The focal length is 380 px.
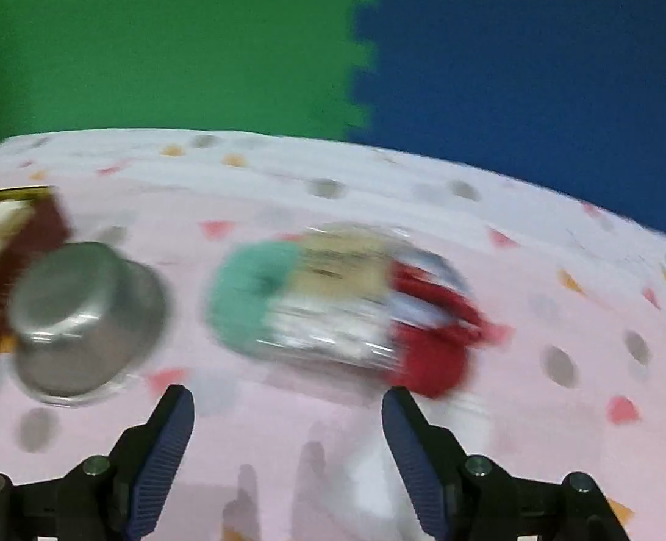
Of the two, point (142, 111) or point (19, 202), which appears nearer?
point (19, 202)

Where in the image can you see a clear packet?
(335, 302)

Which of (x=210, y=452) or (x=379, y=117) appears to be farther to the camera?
(x=379, y=117)

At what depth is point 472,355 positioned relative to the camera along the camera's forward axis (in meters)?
0.225

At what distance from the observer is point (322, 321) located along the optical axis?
180 millimetres

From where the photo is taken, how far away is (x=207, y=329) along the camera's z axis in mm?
225

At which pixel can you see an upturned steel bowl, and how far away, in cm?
(85, 308), 17.9 cm

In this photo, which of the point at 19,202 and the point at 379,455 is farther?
the point at 19,202

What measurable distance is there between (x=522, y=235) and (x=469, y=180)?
8.7cm

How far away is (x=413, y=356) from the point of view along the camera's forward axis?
0.178 m

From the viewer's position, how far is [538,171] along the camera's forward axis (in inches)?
15.07

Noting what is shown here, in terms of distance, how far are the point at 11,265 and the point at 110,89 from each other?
335 millimetres

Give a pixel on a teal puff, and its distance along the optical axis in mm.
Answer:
(256, 288), 219 mm

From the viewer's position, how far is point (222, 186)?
340 millimetres

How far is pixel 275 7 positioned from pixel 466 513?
437mm

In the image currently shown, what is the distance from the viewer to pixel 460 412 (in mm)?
197

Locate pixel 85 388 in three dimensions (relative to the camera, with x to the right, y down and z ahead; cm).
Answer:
(-14.5, 6.9, 17.9)

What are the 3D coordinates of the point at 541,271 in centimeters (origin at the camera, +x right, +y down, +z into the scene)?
(18.1, -0.2, 28.8)

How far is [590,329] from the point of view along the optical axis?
24.7 centimetres
